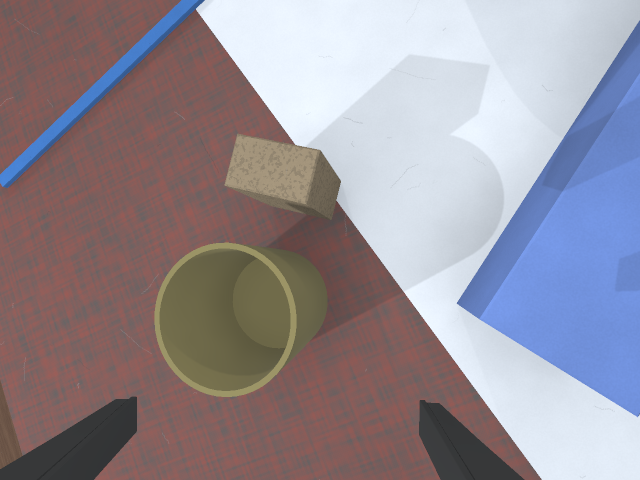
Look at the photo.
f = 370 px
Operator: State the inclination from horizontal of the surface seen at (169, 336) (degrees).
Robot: 90 deg
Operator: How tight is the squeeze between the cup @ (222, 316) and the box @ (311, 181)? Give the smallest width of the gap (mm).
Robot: 21 mm
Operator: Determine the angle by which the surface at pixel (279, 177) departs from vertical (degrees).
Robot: 90 deg
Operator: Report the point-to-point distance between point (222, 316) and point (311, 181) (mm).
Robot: 95 mm
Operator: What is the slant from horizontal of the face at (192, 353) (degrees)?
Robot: 90 deg
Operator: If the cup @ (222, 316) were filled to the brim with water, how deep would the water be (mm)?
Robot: 67 mm
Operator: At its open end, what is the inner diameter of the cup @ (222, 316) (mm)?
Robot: 54 mm
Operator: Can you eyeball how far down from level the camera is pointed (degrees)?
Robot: 78 deg
